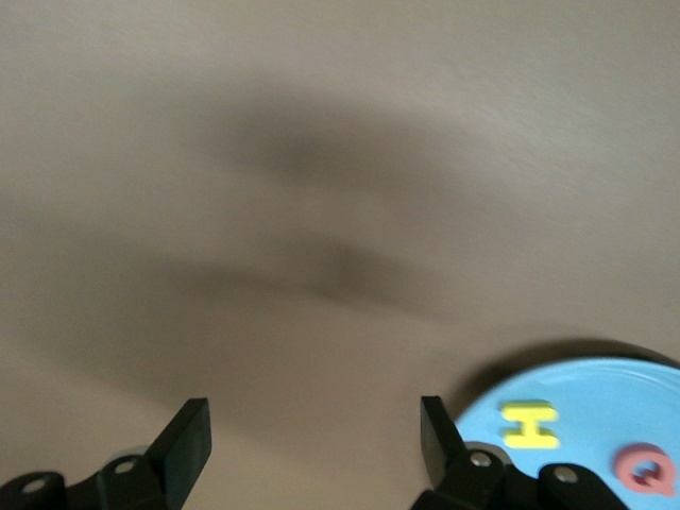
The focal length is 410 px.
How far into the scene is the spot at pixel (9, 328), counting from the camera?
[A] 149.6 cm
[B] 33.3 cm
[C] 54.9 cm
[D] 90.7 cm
B
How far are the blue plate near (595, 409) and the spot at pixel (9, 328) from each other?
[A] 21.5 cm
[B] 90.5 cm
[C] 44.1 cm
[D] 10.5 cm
C
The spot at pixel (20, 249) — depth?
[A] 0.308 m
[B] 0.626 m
A
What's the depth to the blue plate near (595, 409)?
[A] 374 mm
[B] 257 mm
B
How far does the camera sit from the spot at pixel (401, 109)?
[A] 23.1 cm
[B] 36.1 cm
A
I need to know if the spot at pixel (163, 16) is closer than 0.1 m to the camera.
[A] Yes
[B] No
B
